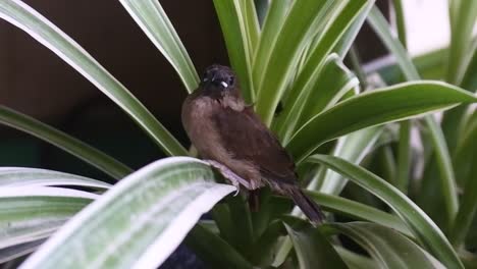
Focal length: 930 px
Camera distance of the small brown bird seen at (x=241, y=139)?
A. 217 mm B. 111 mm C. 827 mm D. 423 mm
D
